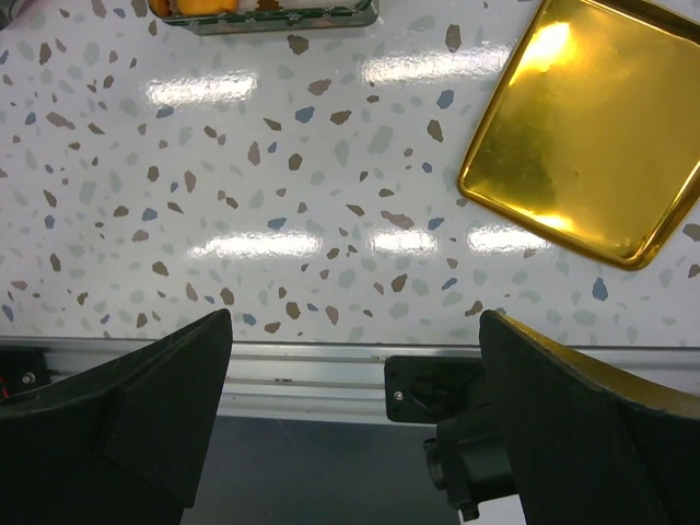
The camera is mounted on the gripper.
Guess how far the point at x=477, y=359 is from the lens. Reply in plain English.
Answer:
Seen from the camera, the point at x=477, y=359 lies at a depth of 411 mm.
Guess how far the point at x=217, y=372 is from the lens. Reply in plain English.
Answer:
Seen from the camera, the point at x=217, y=372 lies at a depth of 134 mm.
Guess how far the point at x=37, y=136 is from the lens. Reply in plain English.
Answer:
Seen from the camera, the point at x=37, y=136 lies at a depth of 428 mm.
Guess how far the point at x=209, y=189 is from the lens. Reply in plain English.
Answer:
Seen from the camera, the point at x=209, y=189 lies at a depth of 412 mm.
